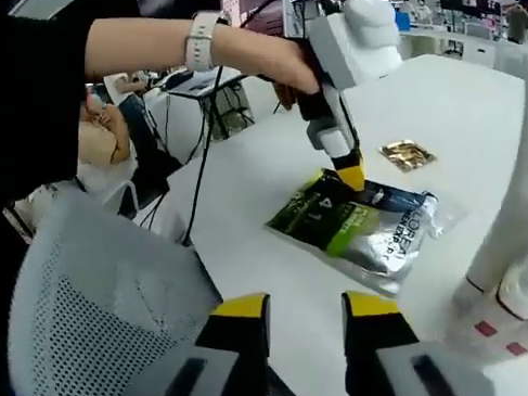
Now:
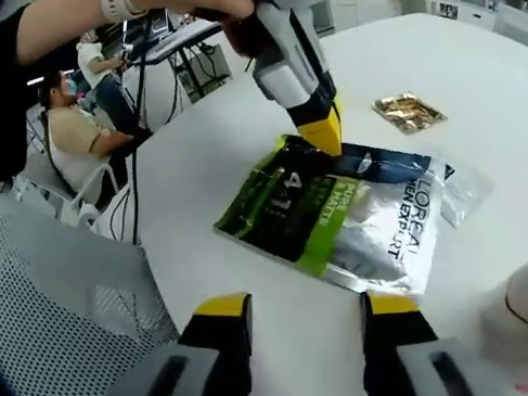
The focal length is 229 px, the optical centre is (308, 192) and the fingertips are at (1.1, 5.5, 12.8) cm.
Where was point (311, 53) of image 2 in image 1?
[347, 117]
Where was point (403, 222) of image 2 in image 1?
[396, 238]
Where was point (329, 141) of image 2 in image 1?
[357, 180]
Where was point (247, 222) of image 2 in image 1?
[289, 226]
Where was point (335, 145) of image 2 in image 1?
[361, 183]
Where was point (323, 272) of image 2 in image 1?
[339, 264]
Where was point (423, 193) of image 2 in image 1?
[415, 221]
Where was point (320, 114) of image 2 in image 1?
[354, 162]
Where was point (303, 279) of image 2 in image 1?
[325, 267]
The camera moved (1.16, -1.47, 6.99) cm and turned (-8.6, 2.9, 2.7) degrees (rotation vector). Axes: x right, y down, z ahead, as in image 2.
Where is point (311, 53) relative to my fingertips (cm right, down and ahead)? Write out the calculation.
Same point in image 1: (347, 117)
Lens distortion: too large to triangulate
Estimated depth ~ 16.0 cm
Right of the camera ~ 0.3 cm
Down from the camera ~ -11.1 cm
Offset = (right, down, depth) - fingertips = (0.3, -11.1, 16.0) - (1.1, 5.5, 12.8) = (-0.8, -16.6, 3.2) cm
If I closed now, would that point be between the fingertips? no
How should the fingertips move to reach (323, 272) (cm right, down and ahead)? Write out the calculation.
Same point in image 1: (339, 264)
Lens distortion: small
With the camera's turn undone = (339, 264) rotated by (8.6, -2.9, -2.7) degrees = (329, 226)
Disparity in y = 226 - 272 = -46 px
Pixels from centre = 226 - 192 = 34 px
Depth = (focal length * move down - pixels from centre * move ahead) / disparity = (229 * (-1.47) - 34 * 6.99) / (-46) = (-336.63 - 237.66) / (-46) = -574.29 / (-46) = 12.5 cm
Right of the camera ~ 0.9 cm
Down from the camera ~ 4.6 cm
Offset = (right, down, depth) - fingertips = (0.9, 4.6, 12.5) - (1.1, 5.5, 12.8) = (-0.2, -0.9, -0.3) cm
If I closed now, would that point be between the fingertips? yes
